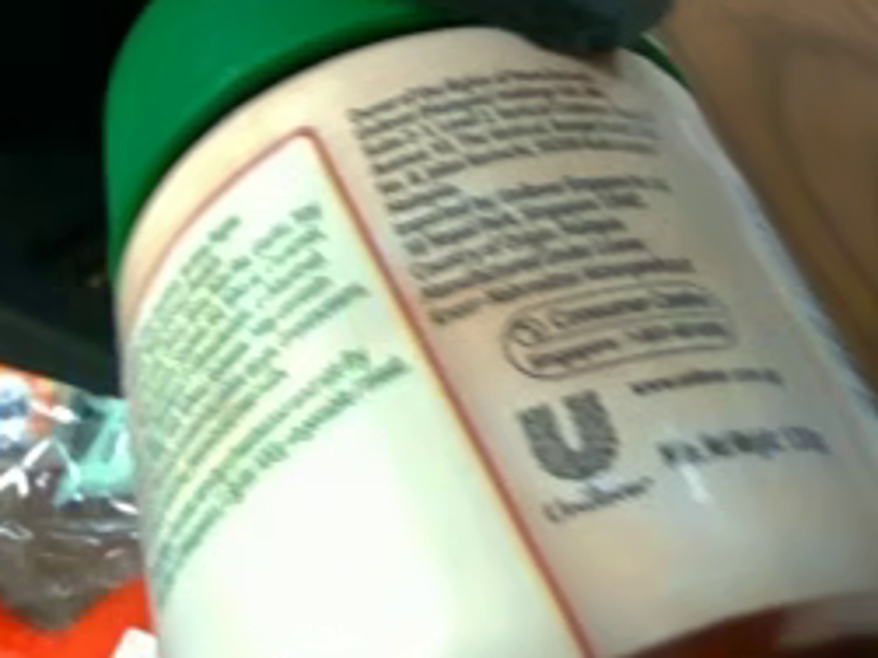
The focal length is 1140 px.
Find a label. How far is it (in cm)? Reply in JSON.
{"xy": [519, 453], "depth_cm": 7.8}
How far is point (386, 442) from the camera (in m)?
0.080
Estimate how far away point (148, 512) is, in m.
0.097
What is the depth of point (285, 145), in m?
0.097
